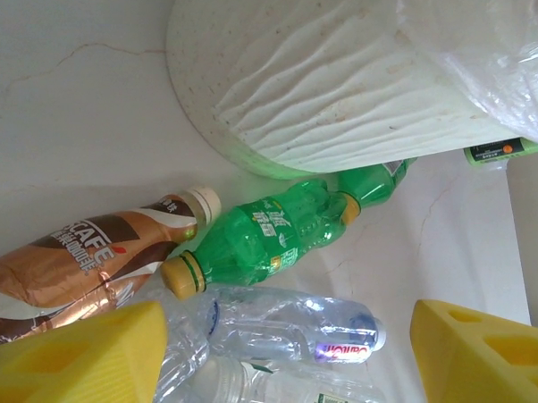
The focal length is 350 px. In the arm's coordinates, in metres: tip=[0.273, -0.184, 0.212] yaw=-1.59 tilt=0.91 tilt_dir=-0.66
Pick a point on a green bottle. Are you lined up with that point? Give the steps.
Green bottle: at (264, 238)
Going straight down, the gripper lands at: (136, 295)
Offset right in the picture ≈ 0.082 m
Offset up in the picture ≈ 0.038 m
Picture right, in the arm's axes = (cos(yaw), sin(yaw)) = (cos(-1.59), sin(-1.59)) = (-0.019, -1.000)
Picture up, in the arm's axes = (-sin(yaw), cos(yaw)) = (1.000, -0.019)
Move = offset right × picture right + offset up × picture up = 0.082 × (-0.019, -1.000) + 0.038 × (1.000, -0.019) = (0.036, -0.083) m
New position = tip + move = (0.273, -0.184) + (0.036, -0.083) = (0.309, -0.267) m
Distance to move = √(0.036² + (-0.083)²) = 0.090 m
Lined up (within 0.02 m)? 0.090 ≥ 0.02, so no
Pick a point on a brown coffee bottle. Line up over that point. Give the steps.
Brown coffee bottle: at (85, 260)
Going straight down, the gripper lands at: (136, 295)
Offset right in the picture ≈ -0.031 m
Offset up in the picture ≈ 0.020 m
Picture right, in the arm's axes = (cos(yaw), sin(yaw)) = (cos(-1.59), sin(-1.59)) = (-0.019, -1.000)
Picture up, in the arm's axes = (-sin(yaw), cos(yaw)) = (1.000, -0.019)
Move = offset right × picture right + offset up × picture up = -0.031 × (-0.019, -1.000) + 0.020 × (1.000, -0.019) = (0.021, 0.031) m
New position = tip + move = (0.273, -0.184) + (0.021, 0.031) = (0.294, -0.153) m
Distance to move = √(0.021² + 0.031²) = 0.037 m
Lined up to begin with (within 0.02 m)? 0.037 ≥ 0.02, so no
